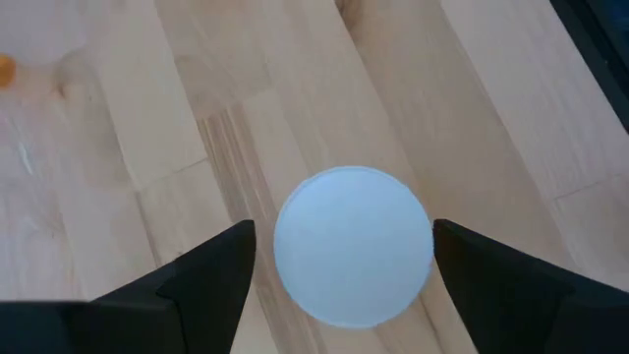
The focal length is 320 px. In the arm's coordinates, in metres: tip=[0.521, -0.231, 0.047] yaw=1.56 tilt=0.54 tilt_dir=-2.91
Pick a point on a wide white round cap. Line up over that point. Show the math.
Wide white round cap: at (353, 244)
Where the gripper would land: (346, 235)
Offset right in the picture ≈ 0.004 m
Offset up in the picture ≈ -0.002 m
Picture right, in the arm's axes = (cos(yaw), sin(yaw)) = (cos(1.56), sin(1.56)) = (0.011, 1.000)
Picture up, in the arm's axes = (-sin(yaw), cos(yaw)) = (-1.000, 0.011)
Move = offset right * picture right + offset up * picture up = 0.004 * (0.011, 1.000) + (-0.002) * (-1.000, 0.011) = (0.002, 0.004) m
Target = tip + move = (0.521, -0.231) + (0.002, 0.004) = (0.523, -0.227) m
Distance to move = sqrt(0.002^2 + 0.004^2) = 0.004 m
Lined up already (within 0.02 m)? 0.004 < 0.02, so yes
